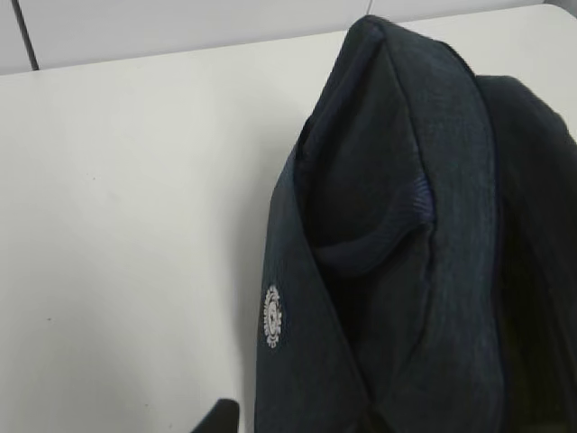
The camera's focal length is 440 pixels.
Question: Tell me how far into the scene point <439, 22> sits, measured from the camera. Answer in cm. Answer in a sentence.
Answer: That's 53.0 centimetres.

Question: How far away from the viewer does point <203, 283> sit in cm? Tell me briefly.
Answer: 31.0 centimetres, roughly.

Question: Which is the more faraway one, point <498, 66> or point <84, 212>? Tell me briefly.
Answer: Point <498, 66>, by depth.

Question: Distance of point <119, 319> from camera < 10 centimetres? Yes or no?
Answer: No

